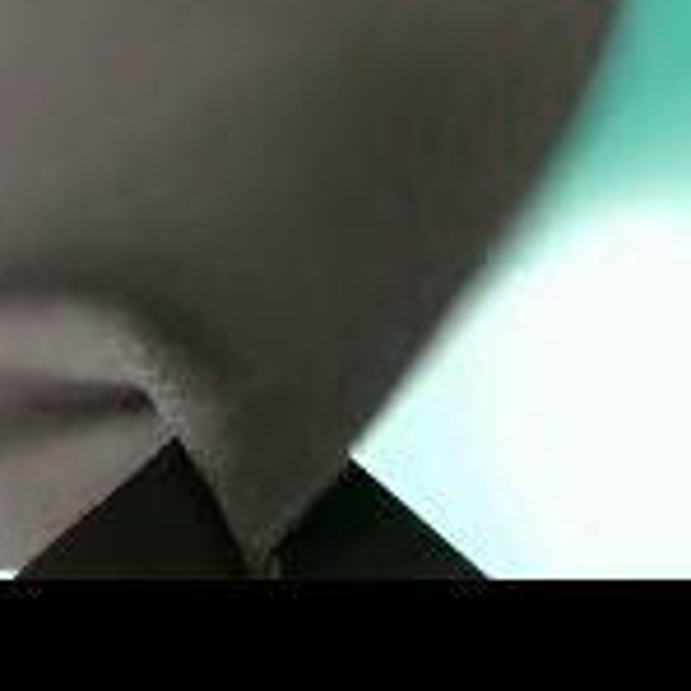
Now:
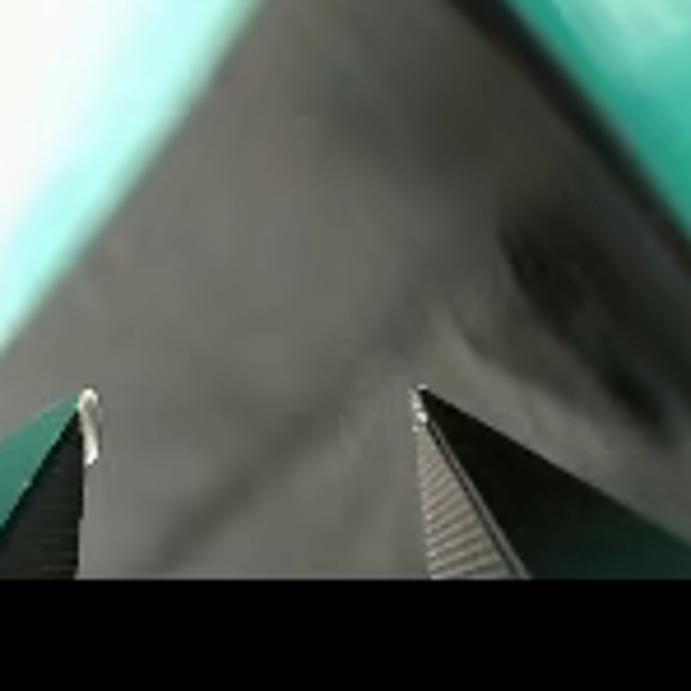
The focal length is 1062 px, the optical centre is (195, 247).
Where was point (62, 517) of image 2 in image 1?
on the gripper
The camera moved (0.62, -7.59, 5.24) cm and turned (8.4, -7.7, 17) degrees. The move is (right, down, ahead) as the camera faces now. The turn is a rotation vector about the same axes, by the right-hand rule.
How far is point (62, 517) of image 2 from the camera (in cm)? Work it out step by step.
In image 1: it moves with the camera, so can't triangulate
Depth ≈ 17.6 cm
